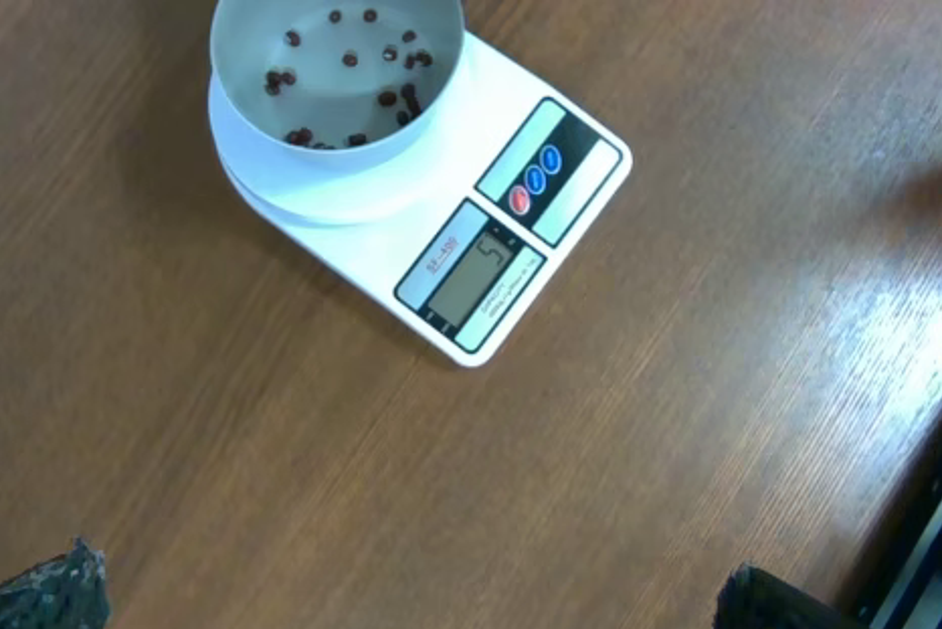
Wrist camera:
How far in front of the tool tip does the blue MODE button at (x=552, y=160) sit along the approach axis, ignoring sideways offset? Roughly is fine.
0.30 meters.
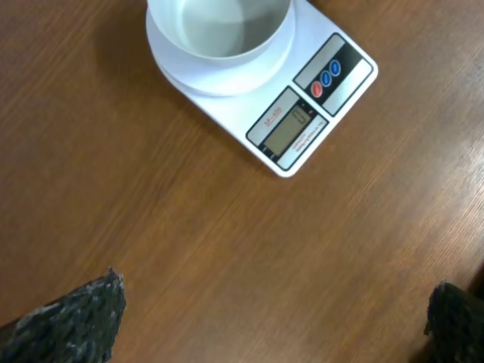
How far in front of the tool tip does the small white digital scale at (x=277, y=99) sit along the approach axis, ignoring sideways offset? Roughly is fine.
0.26 meters.
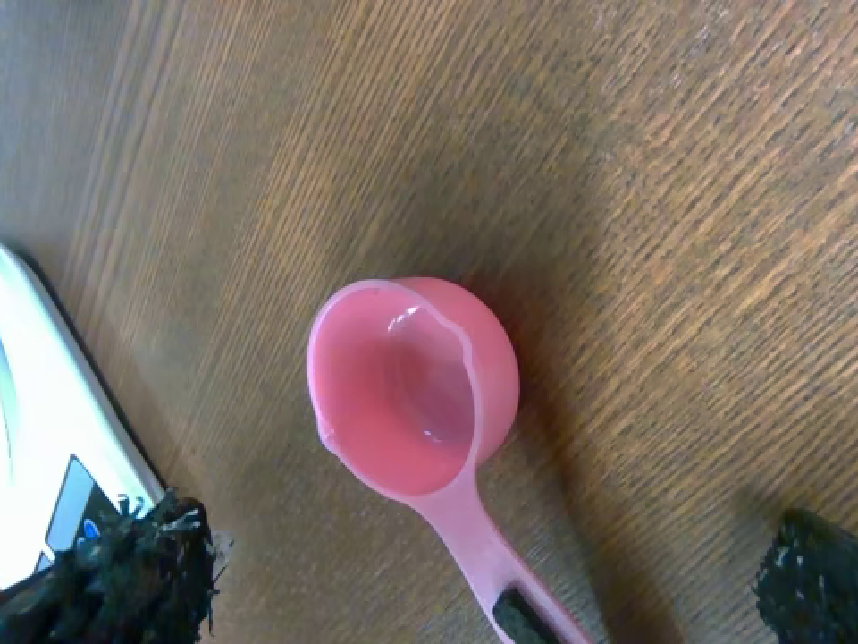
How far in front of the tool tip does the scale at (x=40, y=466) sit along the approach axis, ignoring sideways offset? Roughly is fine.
0.12 meters.
